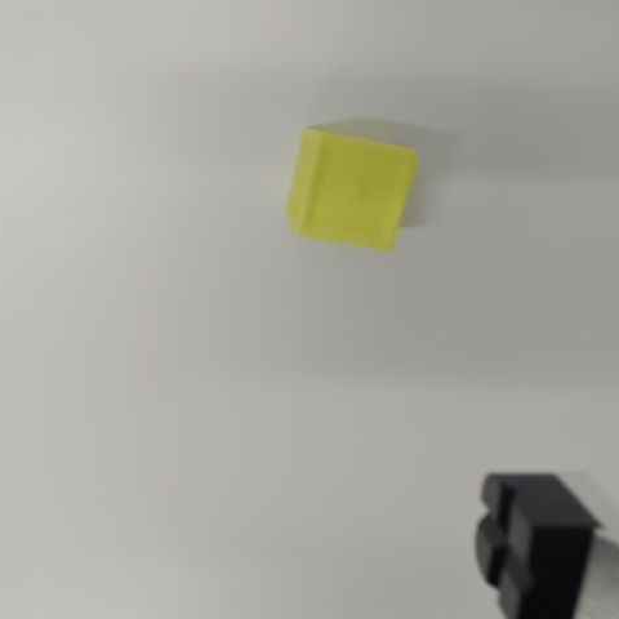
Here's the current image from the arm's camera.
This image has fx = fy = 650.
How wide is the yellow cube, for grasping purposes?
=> 2.5 in.
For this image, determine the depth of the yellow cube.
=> 13.7 in.
